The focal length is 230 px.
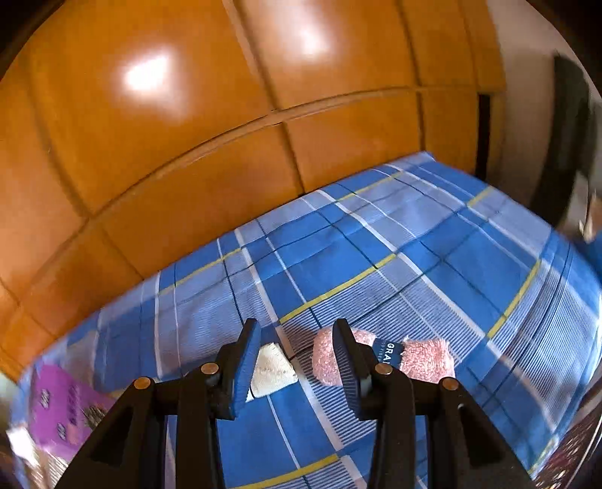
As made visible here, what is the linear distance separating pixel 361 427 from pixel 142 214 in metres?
0.441

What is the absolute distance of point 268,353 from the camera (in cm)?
19.9

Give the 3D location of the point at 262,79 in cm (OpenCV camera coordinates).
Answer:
(-5.7, -30.4, 29.3)

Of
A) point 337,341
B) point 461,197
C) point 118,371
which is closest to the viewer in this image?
point 337,341

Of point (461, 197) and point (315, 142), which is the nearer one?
point (461, 197)

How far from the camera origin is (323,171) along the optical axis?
0.445 m

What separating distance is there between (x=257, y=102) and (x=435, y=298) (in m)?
0.391

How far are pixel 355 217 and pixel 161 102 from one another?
1.194 feet

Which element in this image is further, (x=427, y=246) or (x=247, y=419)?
(x=427, y=246)

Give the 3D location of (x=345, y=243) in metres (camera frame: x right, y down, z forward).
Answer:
(0.068, -0.027, 0.314)

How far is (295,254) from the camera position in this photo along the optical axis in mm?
324

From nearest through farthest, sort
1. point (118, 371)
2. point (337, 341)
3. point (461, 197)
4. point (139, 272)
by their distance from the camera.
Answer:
point (337, 341) → point (118, 371) → point (461, 197) → point (139, 272)

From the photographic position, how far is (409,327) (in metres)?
0.209

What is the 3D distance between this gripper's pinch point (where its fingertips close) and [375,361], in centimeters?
5.7

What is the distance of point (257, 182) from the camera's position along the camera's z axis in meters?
0.406

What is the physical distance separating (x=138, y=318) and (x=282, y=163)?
0.380 m

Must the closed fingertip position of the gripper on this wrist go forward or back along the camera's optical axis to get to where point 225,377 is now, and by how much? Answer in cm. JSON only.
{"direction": "back", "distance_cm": 5.6}

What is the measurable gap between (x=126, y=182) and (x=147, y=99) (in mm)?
144

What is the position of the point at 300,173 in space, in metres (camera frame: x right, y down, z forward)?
(0.008, -0.174, 0.429)

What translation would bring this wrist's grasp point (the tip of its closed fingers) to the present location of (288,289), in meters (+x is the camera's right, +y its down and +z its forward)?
(-0.011, -0.004, 0.155)

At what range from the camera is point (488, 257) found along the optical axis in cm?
22.6

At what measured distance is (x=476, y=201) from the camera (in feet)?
0.988

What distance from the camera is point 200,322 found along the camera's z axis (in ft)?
0.923

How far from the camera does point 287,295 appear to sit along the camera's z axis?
0.278 meters

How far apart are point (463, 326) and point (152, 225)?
0.487 meters

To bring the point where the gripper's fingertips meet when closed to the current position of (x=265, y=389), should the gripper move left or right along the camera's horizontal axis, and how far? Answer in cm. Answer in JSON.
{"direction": "left", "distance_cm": 3.0}

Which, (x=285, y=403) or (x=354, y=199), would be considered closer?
(x=285, y=403)
